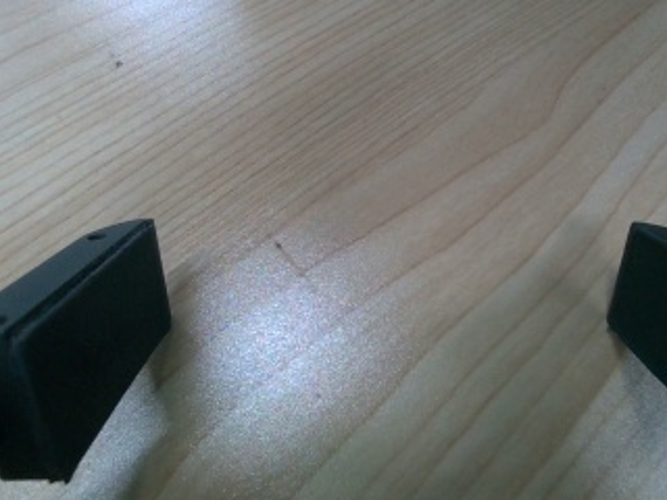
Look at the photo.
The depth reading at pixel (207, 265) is 4.0 in.
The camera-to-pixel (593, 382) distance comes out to 3.5 in.
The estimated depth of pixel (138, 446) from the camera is 3.5 in.
